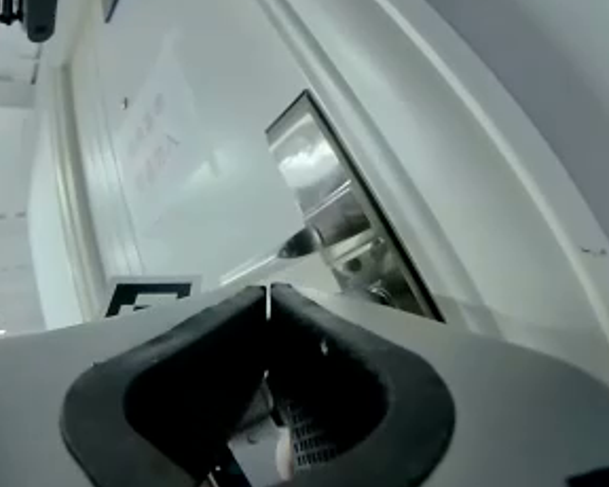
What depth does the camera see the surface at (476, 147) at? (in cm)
roughly 17.0 cm
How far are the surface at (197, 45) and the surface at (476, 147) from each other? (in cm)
roughly 38.6 cm
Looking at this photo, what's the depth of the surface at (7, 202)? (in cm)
roughly 215.8 cm
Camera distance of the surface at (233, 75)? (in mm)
roughly 337 mm
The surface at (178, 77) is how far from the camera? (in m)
roughly 0.408 m
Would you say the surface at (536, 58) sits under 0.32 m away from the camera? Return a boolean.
true
